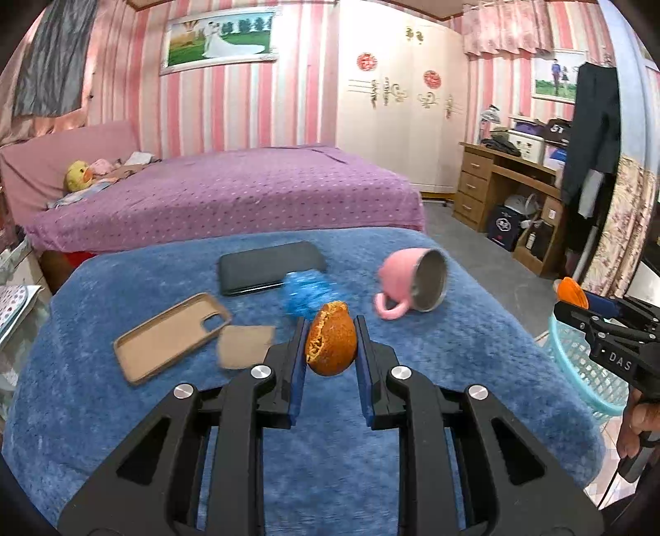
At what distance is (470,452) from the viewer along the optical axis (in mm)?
46

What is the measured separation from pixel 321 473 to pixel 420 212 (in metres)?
1.082

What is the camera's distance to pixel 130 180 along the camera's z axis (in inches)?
47.68

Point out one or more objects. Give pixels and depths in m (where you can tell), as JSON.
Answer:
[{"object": "wooden desk", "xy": [512, 185], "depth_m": 1.665}, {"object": "tipped pink mug", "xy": [412, 283]}, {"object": "cardboard tube", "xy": [243, 346], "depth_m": 0.221}, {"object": "crumpled blue plastic bag", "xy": [305, 292], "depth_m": 0.269}, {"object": "purple bed", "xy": [231, 193], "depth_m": 0.888}, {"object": "black phone", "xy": [270, 266], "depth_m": 0.352}]

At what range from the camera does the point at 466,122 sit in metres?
2.301

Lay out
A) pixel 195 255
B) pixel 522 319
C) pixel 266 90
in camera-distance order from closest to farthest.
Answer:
pixel 195 255, pixel 522 319, pixel 266 90

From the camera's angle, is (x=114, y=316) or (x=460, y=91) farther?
(x=460, y=91)

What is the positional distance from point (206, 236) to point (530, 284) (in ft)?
5.896

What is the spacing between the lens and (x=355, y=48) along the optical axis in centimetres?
170.8

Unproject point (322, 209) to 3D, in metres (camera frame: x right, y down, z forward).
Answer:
(-0.029, -0.207, 0.977)

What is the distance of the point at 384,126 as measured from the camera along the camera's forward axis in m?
2.160

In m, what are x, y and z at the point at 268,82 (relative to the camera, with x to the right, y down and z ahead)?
(-0.658, -1.921, 2.174)

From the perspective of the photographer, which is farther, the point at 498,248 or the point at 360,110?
the point at 360,110

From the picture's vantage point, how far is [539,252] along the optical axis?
1343mm

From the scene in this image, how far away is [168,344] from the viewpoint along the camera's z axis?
0.755 feet

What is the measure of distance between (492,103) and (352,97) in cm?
151.9

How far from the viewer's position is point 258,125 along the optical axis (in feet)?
7.867

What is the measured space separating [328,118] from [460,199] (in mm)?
1506
